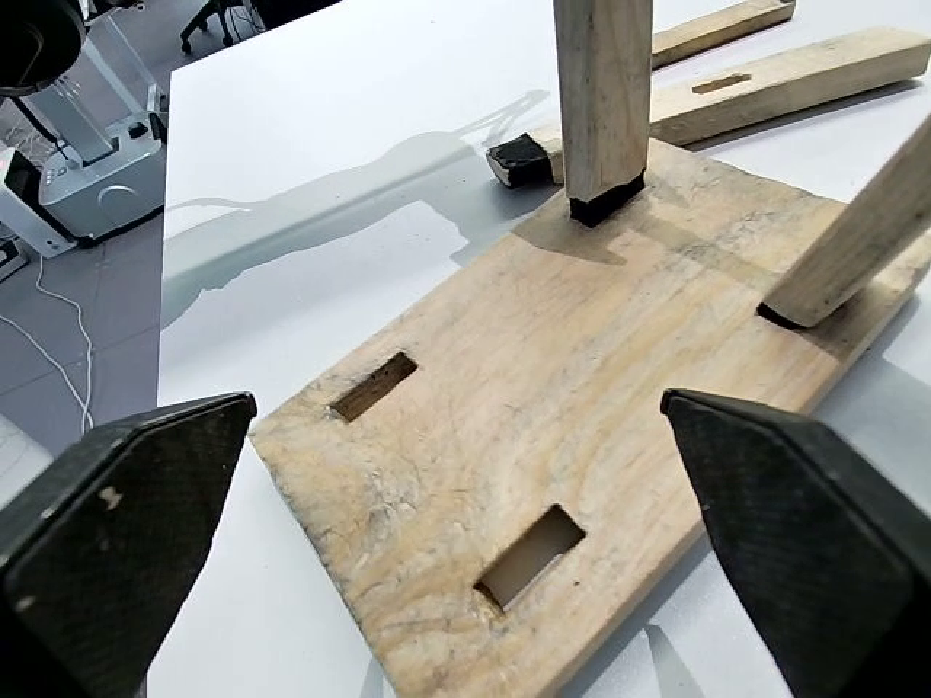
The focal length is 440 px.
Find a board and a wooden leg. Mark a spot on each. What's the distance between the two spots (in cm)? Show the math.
Board: at (486, 451), depth ~ 14.9 cm
Wooden leg: at (602, 35), depth ~ 15.3 cm
Difference across the image ~ 14.9 cm
Depth difference = 15.3 - 14.9 = 0.4 cm
Total distance = sqrt(difference across the image**2 + depth difference**2) = sqrt(14.9**2 + 0.4**2) = 14.9 cm
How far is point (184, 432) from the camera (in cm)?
7.5
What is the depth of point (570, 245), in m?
0.20
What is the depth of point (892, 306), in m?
0.14
